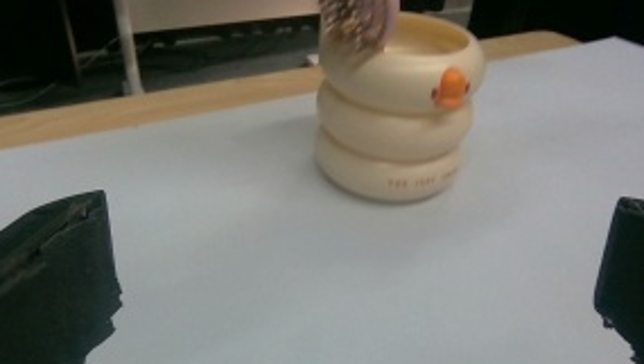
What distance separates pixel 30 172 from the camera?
327 millimetres

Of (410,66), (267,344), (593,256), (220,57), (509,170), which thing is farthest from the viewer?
(220,57)

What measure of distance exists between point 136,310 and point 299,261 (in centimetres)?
8.9

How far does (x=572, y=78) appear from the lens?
518mm

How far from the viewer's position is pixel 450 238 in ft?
0.984

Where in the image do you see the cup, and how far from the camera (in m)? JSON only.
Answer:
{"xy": [398, 107], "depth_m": 0.281}

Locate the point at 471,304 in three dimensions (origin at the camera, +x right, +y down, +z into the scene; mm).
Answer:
(78, 64, 258)

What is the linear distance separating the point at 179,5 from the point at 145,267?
4.991 ft

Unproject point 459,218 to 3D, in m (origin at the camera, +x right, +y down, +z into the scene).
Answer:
(0.088, 0.023, 0.317)

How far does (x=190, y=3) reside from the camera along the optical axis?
1.614 meters

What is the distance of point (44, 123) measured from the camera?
0.422m

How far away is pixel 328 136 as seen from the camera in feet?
1.060

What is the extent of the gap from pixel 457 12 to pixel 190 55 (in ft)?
4.946

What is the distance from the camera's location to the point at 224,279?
262mm

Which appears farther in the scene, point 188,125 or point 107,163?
point 188,125

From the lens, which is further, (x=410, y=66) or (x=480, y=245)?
(x=480, y=245)

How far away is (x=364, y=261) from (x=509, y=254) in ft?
0.287

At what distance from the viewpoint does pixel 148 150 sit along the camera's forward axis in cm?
36.1
